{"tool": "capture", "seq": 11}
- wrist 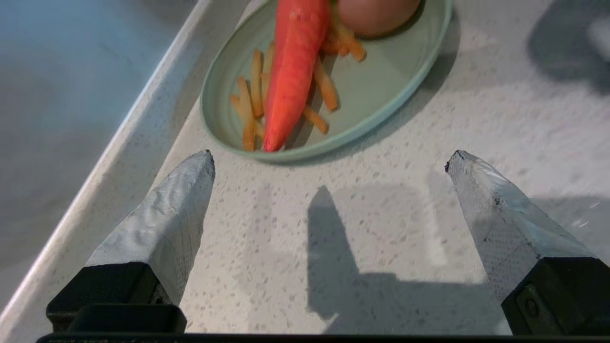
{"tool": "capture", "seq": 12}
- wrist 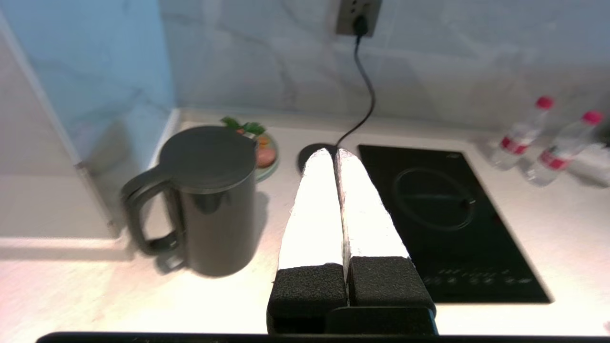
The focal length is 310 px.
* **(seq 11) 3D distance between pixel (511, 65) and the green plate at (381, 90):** 7.6 cm
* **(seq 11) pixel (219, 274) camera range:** 20.0 cm
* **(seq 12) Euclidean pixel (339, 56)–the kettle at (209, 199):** 50.6 cm
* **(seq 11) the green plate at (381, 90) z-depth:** 20.9 cm
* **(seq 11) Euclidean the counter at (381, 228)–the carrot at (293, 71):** 11.8 cm
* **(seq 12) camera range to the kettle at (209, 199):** 39.8 cm
